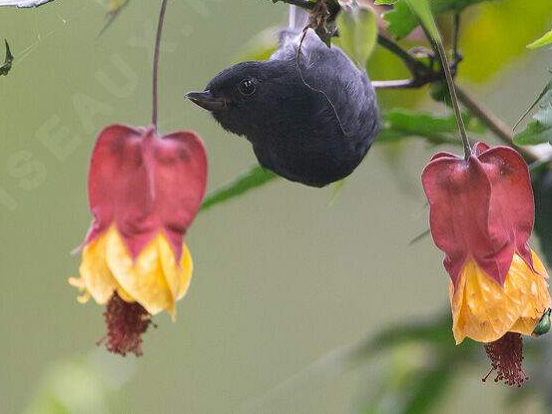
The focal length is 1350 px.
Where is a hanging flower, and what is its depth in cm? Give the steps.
Pixel: (488, 251)
Opposite edges: (475, 146), (512, 384)
Apparent size = √((512 - 475)² + (384 - 146)²) = 241 px
Physical size ≈ 6.4 cm
Distance = focal length × physical size / apparent size = 1350 × 6.4 / 241 = 35.9 cm
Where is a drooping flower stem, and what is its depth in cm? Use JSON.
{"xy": [159, 47], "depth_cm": 38.5}
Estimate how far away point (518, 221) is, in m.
0.359
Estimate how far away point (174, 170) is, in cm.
35.8
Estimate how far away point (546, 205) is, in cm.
45.7
